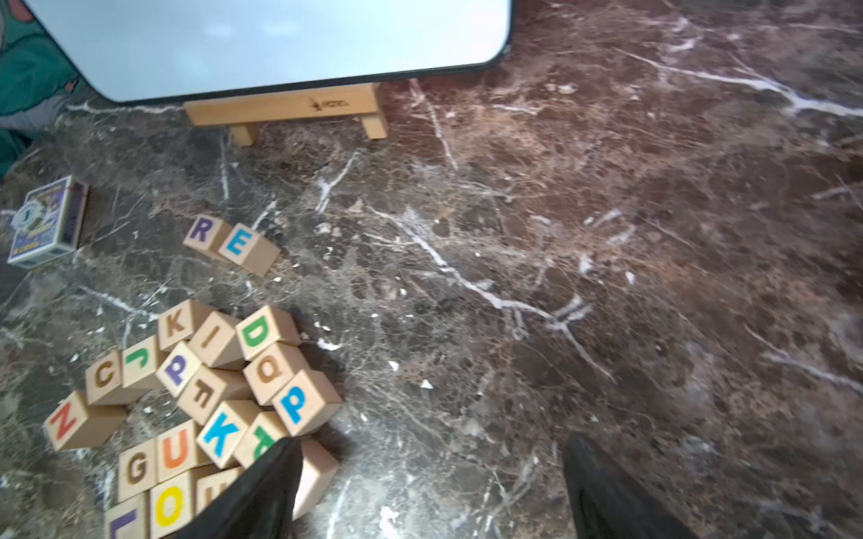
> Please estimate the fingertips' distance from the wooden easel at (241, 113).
31.7cm
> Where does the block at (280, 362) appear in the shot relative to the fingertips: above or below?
Above
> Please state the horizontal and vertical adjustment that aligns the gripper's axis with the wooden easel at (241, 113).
Left: 17.5cm / up: 9.0cm
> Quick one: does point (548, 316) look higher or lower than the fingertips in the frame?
Higher
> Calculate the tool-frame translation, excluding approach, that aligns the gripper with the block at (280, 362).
Left: 10.6cm / down: 5.8cm
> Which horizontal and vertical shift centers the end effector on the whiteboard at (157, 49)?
Left: 24.5cm / up: 13.7cm
